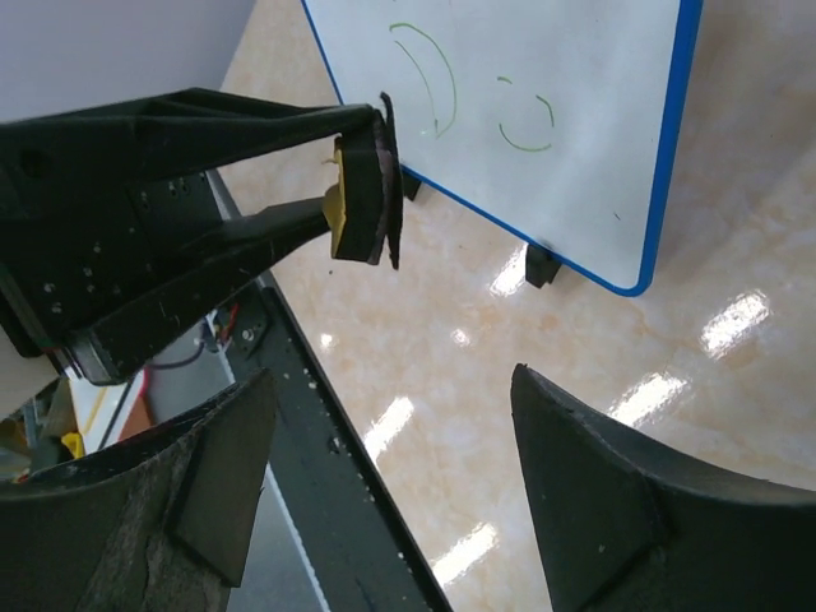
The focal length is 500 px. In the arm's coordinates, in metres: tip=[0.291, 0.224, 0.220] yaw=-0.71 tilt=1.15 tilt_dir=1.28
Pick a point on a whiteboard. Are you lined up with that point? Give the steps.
Whiteboard: pixel (539, 109)
Going straight down, the gripper lands at: (625, 374)
Gap right in the picture ≈ -0.002 m
Gap up in the picture ≈ 0.129 m
Picture right, in the arm's axes = (cos(yaw), sin(yaw)) = (cos(-0.71), sin(-0.71)) = (0.758, -0.652)
Picture up, in the arm's axes = (-sin(yaw), cos(yaw)) = (0.652, 0.758)
Move = gap right * picture right + gap up * picture up = -0.002 * (0.758, -0.652) + 0.129 * (0.652, 0.758) = (0.083, 0.099) m
New position = tip + move = (0.291, 0.224) + (0.083, 0.099) = (0.374, 0.323) m
Length of the move = sqrt(0.083^2 + 0.099^2) = 0.129 m
Lined up (within 0.02 m)? 0.129 >= 0.02, so no
